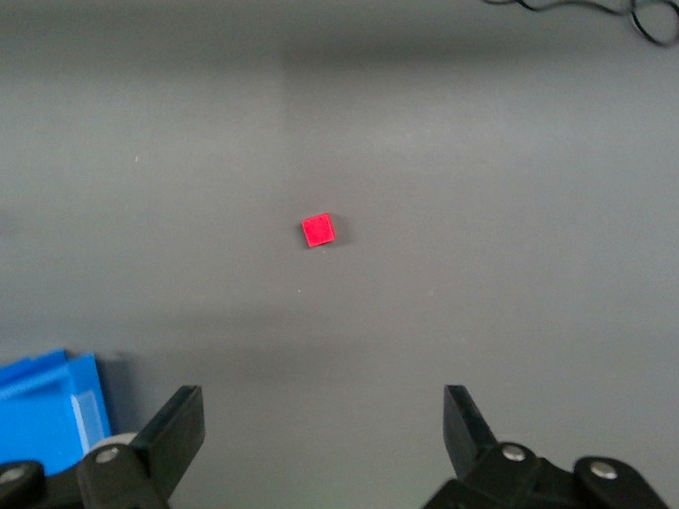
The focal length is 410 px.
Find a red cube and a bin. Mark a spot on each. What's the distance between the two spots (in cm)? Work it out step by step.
Red cube: pixel (318, 231), depth ≈ 57.4 cm
Bin: pixel (49, 399), depth ≈ 59.0 cm
Difference in the image plane ≈ 46.1 cm
Depth difference = 59.0 - 57.4 = 1.6 cm
Total distance = sqrt(difference in the image plane^2 + depth difference^2) = sqrt(46.1^2 + 1.6^2) = 46.1 cm
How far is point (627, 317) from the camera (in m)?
0.588
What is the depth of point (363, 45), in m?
0.545
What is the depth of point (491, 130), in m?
0.556
